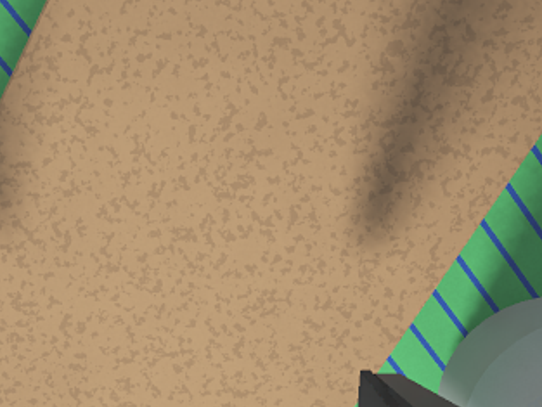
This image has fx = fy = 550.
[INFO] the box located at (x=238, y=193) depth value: 12.2cm
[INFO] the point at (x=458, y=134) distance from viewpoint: 12.7cm
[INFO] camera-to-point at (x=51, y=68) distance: 11.1cm
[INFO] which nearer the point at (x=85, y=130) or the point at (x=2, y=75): the point at (x=85, y=130)
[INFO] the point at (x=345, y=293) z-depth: 13.0cm
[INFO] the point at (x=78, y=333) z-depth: 12.2cm
